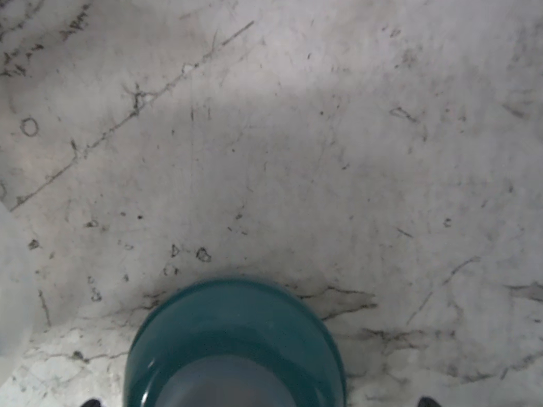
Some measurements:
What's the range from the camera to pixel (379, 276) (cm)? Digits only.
11

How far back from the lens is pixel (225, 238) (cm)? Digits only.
11

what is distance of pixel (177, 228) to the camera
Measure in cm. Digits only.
11

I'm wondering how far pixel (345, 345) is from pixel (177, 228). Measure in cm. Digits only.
6

